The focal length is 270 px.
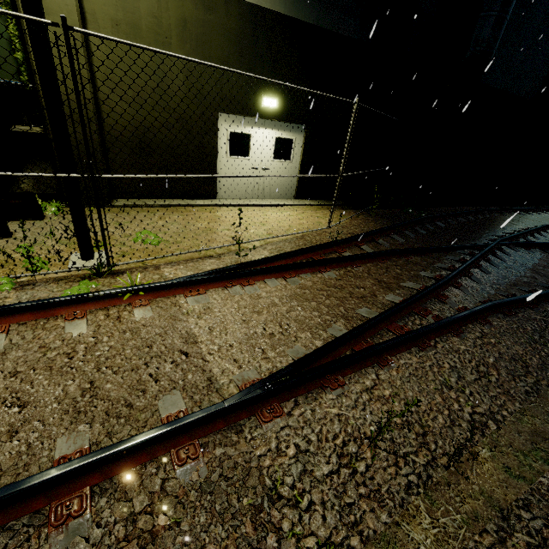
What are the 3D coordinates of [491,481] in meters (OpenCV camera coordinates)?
(1.87, 1.79, 2.37)

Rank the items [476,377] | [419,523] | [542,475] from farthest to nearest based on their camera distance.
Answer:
[476,377] → [542,475] → [419,523]

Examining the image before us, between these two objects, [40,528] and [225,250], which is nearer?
[40,528]

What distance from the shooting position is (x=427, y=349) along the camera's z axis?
3479 mm

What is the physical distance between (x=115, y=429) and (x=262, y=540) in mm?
1348

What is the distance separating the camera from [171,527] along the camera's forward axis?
5.69 ft

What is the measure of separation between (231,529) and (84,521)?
0.90 m

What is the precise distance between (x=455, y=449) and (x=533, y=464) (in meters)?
0.96

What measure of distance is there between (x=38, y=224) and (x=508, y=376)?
8.60 metres

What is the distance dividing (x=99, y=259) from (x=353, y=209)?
28.7ft

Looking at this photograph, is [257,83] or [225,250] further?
[257,83]

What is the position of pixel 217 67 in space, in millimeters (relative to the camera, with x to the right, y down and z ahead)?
(-859, -3119, 4133)

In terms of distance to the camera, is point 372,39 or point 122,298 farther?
point 372,39

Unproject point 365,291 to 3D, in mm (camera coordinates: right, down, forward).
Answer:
(1547, 283, 4648)

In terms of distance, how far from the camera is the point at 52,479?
1694 millimetres

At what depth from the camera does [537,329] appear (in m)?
4.32

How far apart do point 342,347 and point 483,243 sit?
6500 millimetres

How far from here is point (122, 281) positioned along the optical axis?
13.3ft

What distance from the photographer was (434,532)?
2004 millimetres

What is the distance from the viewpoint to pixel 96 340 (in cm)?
300

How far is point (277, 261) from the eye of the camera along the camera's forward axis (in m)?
4.98

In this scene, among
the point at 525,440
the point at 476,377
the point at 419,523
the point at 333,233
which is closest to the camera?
the point at 419,523

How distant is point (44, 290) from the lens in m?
3.68
